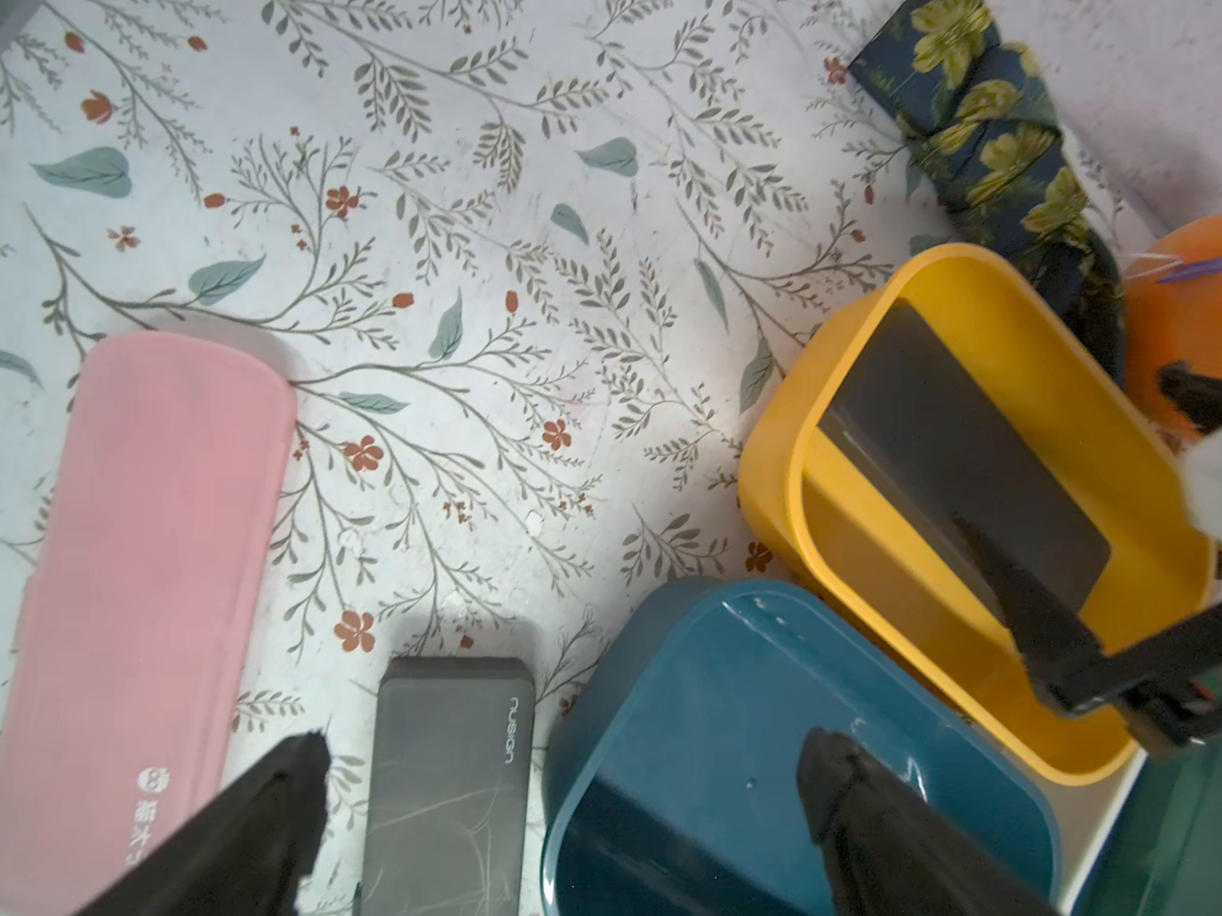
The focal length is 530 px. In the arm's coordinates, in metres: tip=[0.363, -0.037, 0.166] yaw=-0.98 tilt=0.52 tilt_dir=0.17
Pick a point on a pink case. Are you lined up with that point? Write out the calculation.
Pink case: pixel (138, 612)
Spot straight below the gripper: (505, 577)
Gap right in the image ≈ -0.144 m
Gap up in the image ≈ -0.002 m
Image right, in the arm's axes = (cos(yaw), sin(yaw)) = (cos(-0.98), sin(-0.98)) = (0.557, -0.830)
Image up, in the arm's axes = (-sin(yaw), cos(yaw)) = (0.830, 0.557)
Move = gap right · image right + gap up · image up = -0.144 · (0.557, -0.830) + (-0.002) · (0.830, 0.557) = (-0.082, 0.118) m
Goal = tip + move = (0.363, -0.037) + (-0.082, 0.118) = (0.281, 0.081) m
Length of the move = √((-0.082)² + 0.118²) = 0.144 m
Lined up (within 0.02 m)? 0.144 ≥ 0.02, so no
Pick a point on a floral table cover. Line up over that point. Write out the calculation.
Floral table cover: pixel (534, 220)
Spot straight below the gripper: (505, 577)
Gap right in the image ≈ 0.016 m
Gap up in the image ≈ 0.162 m
Image right, in the arm's axes = (cos(yaw), sin(yaw)) = (cos(-0.98), sin(-0.98)) = (0.557, -0.830)
Image up, in the arm's axes = (-sin(yaw), cos(yaw)) = (0.830, 0.557)
Move = gap right · image right + gap up · image up = 0.016 · (0.557, -0.830) + 0.162 · (0.830, 0.557) = (0.143, 0.077) m
Goal = tip + move = (0.363, -0.037) + (0.143, 0.077) = (0.506, 0.040) m
Length of the move = √(0.143² + 0.077²) = 0.162 m
Lined up before the move (within 0.02 m)? 0.162 ≥ 0.02, so no
